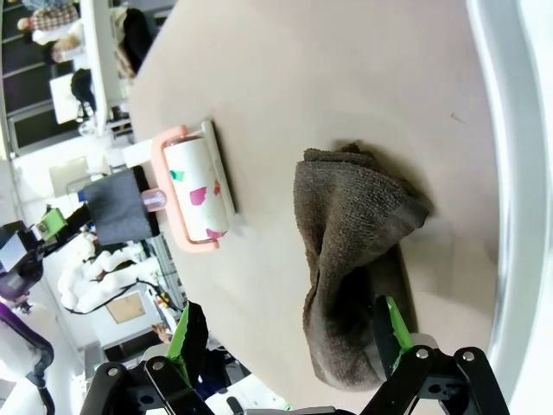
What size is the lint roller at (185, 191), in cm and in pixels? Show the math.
Physical span ≈ 13.1 cm
Endpoints: (169, 130), (201, 251)
Span in the image = √((201 - 169)² + (251 - 130)²) = 125 px
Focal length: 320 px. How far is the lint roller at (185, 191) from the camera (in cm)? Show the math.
Depth = focal length · physical span / span in the image = 320 · 13.1 / 125 = 33.5 cm
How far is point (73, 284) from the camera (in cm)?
183.2
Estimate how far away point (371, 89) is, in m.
0.157
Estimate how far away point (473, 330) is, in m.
0.144
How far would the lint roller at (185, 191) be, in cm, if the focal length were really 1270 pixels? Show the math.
Depth = focal length · physical span / span in the image = 1270 · 13.1 / 125 = 133.1 cm
